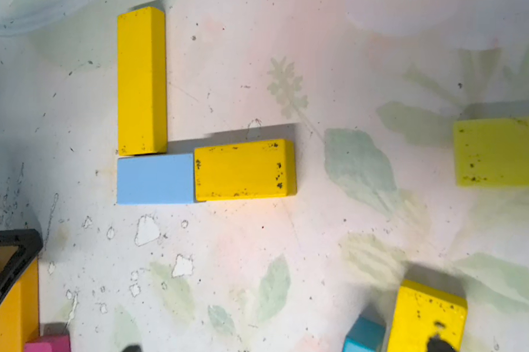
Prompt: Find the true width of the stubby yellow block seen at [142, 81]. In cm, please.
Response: Around 3.3 cm across.

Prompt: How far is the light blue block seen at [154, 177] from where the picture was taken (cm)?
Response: 24.9 cm, roughly.

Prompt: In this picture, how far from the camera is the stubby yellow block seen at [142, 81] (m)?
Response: Its depth is about 0.258 m.

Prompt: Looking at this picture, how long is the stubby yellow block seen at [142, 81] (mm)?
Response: It's about 90 mm long.

